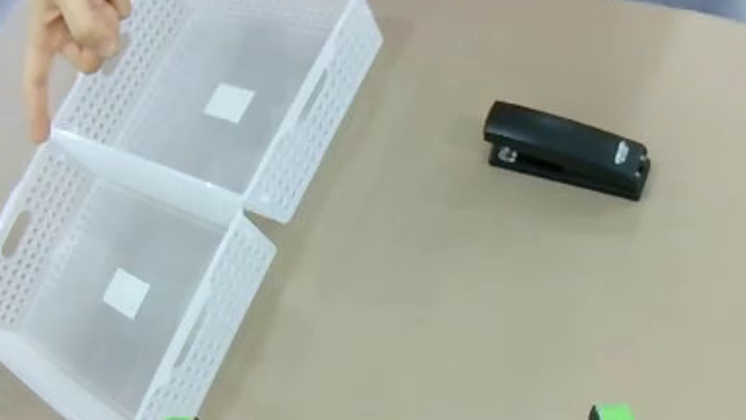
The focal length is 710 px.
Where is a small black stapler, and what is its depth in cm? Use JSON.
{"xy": [534, 143], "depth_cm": 47.6}
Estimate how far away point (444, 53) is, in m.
0.60
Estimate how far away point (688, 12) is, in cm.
51.7
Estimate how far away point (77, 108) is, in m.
0.68
